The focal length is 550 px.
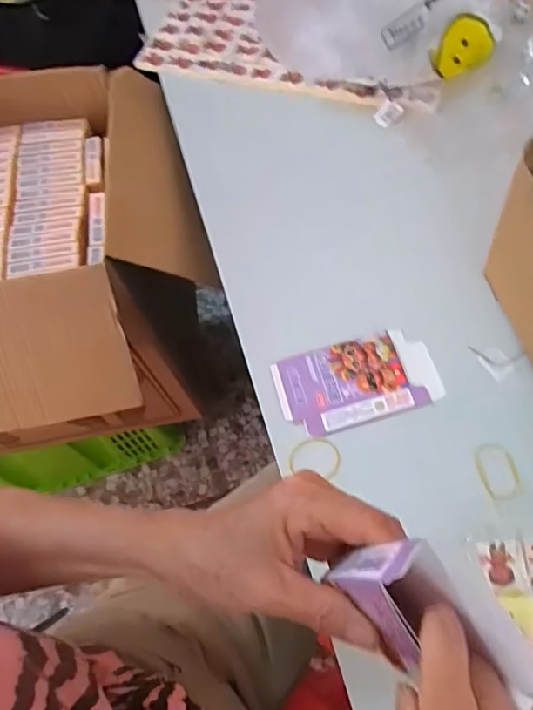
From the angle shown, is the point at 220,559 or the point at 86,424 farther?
the point at 86,424

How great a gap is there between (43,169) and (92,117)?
0.359 ft

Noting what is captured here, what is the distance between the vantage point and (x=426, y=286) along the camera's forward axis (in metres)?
0.798

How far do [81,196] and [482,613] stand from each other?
75.9 centimetres

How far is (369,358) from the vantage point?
1.694 ft

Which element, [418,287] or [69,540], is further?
[418,287]

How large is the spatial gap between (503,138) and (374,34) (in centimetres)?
20.0

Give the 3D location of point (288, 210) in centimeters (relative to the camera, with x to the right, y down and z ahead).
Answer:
(3.7, -20.9, 80.8)

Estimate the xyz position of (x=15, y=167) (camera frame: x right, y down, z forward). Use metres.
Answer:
(-0.349, -0.263, 0.841)

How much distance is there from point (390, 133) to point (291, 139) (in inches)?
5.38

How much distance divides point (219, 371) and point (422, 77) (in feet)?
2.947

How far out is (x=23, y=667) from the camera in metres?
0.267

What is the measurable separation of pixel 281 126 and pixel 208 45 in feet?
0.455

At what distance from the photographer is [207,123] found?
78.1 cm

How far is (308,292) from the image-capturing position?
0.862 m

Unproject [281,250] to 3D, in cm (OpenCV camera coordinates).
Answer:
(2.8, -15.8, 84.4)

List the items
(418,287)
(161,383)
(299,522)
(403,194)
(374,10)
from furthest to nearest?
(161,383) > (418,287) > (403,194) > (374,10) > (299,522)

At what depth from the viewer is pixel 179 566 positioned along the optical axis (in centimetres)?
27.4

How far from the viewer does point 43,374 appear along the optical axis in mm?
685

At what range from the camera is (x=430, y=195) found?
2.343 ft

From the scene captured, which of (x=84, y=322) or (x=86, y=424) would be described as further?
(x=86, y=424)

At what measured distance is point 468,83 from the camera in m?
0.648

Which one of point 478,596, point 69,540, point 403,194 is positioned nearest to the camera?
point 478,596
